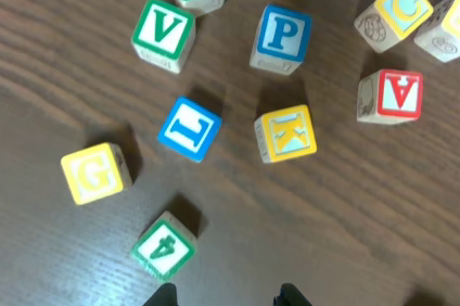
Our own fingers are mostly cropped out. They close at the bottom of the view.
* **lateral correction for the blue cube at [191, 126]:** left: 2 cm
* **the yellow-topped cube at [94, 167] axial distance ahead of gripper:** 12 cm
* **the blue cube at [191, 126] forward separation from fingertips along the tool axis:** 13 cm
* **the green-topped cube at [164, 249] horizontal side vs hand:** left
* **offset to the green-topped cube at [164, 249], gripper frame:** left: 4 cm, down: 6 cm and forward: 10 cm
